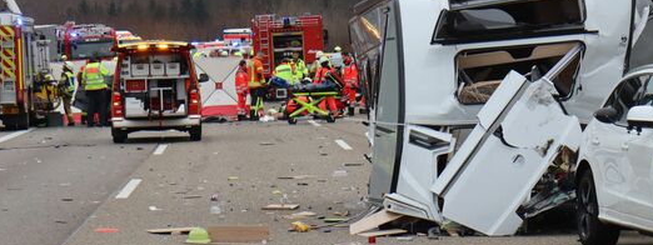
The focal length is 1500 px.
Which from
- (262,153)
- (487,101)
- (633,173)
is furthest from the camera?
(262,153)

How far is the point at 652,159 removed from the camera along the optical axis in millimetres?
10850

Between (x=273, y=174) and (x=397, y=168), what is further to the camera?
(x=273, y=174)

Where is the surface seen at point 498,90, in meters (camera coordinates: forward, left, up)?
(13.06, -1.50, 0.28)

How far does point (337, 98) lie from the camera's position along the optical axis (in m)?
38.5

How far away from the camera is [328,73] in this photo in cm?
3878

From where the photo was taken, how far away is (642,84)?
39.7 ft

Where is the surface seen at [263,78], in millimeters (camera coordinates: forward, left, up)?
(39881, 1673, 1178)

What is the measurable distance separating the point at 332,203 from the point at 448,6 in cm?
381

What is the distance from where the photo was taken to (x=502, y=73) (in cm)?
1530

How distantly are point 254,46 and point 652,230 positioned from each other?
4621 cm

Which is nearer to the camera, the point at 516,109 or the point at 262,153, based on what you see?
the point at 516,109

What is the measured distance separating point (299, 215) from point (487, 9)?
2906 mm

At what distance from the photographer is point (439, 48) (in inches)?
546

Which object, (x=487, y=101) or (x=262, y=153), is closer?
(x=487, y=101)

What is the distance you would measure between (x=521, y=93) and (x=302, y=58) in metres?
43.5

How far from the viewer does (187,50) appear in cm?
3031

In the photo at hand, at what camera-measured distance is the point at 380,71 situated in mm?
14716

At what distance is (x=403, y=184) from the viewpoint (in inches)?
542

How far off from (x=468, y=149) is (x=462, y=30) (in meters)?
1.46

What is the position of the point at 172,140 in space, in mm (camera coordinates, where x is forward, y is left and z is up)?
(30529, 3125, -367)

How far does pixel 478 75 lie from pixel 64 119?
2779 centimetres

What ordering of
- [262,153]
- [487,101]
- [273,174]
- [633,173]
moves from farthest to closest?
[262,153] > [273,174] > [487,101] > [633,173]
